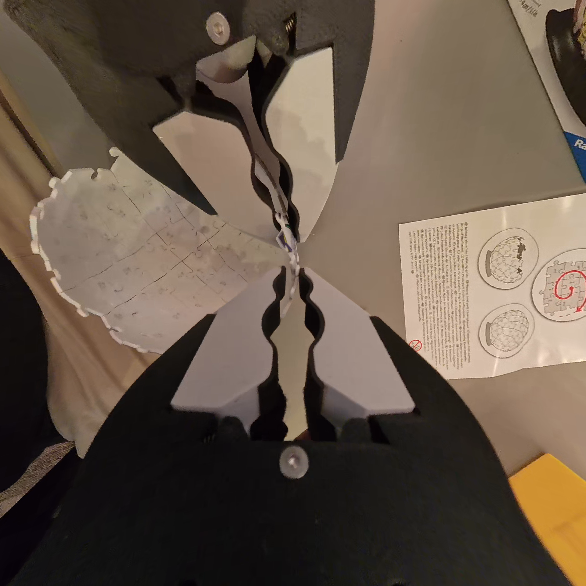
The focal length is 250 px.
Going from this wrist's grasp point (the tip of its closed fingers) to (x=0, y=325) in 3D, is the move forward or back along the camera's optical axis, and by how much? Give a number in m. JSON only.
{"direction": "forward", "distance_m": 0.054}

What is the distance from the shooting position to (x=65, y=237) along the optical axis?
0.449 ft

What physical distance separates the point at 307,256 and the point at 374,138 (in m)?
0.10

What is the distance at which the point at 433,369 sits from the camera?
0.07m

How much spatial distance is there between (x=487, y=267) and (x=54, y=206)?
303 mm

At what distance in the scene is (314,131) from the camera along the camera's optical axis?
0.10 metres

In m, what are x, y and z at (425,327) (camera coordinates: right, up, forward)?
(0.121, -0.032, 0.225)

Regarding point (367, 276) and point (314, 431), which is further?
point (314, 431)

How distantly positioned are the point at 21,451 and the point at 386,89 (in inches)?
18.25

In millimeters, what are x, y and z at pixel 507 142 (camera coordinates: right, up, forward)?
(165, 116, 189)

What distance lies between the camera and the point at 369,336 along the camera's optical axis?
86mm

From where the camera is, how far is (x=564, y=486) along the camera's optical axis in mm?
218

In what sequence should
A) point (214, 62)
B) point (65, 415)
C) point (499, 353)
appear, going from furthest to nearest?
point (65, 415), point (499, 353), point (214, 62)

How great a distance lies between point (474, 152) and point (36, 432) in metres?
0.49

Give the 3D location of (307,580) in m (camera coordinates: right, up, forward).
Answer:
(0.002, -0.043, 0.037)

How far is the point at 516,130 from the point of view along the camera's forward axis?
18.7 centimetres

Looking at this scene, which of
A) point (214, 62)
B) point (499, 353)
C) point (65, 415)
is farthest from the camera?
point (65, 415)

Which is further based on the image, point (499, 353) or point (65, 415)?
point (65, 415)

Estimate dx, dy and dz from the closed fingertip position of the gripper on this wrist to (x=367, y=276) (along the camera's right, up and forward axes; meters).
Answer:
(0.065, -0.001, 0.064)

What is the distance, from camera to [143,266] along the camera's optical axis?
0.18 meters

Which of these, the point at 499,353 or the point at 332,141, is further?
the point at 499,353

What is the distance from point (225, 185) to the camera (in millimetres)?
105

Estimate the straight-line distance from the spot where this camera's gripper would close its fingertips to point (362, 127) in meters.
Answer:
0.13

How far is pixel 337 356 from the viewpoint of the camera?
0.256ft

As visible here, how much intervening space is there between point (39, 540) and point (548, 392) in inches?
21.68

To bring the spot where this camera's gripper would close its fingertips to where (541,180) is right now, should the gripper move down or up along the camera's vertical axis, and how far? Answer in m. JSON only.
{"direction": "up", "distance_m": 0.074}

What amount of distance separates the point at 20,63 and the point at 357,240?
0.29 m
